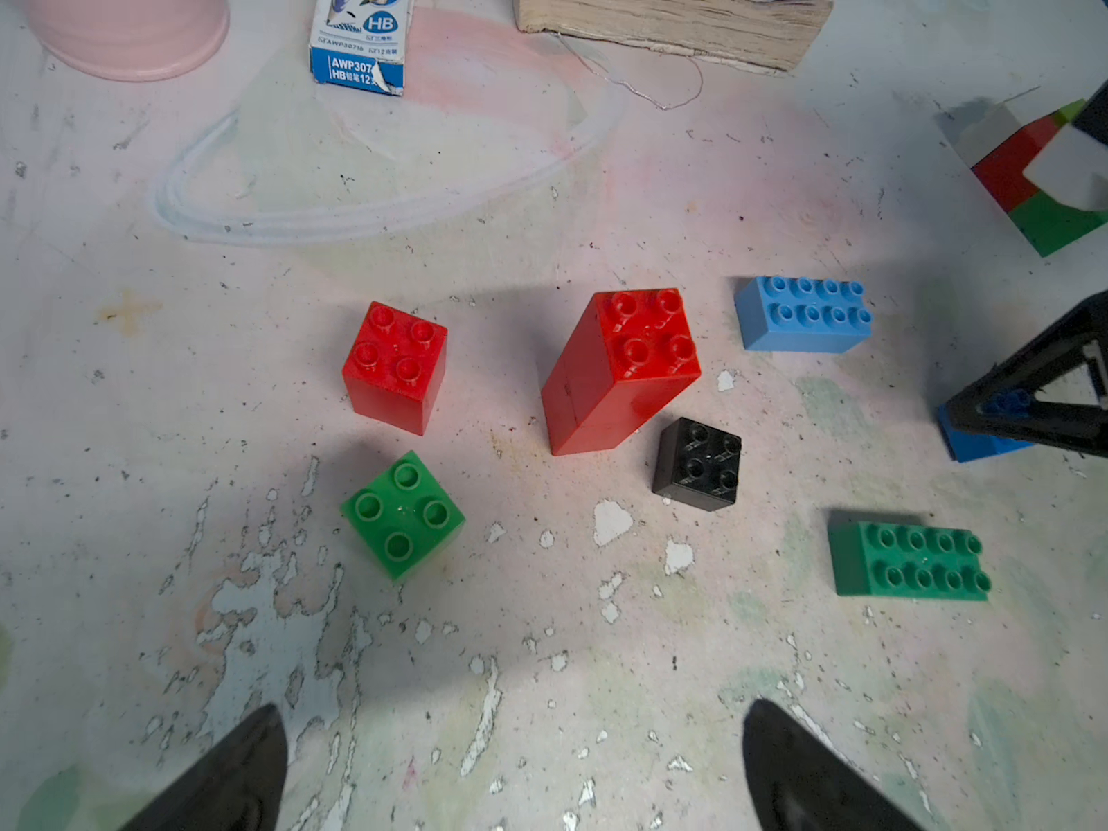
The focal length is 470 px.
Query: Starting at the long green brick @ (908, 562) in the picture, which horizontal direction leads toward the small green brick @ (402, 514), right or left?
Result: Left
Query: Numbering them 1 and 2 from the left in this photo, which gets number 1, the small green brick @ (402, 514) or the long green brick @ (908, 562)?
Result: The small green brick
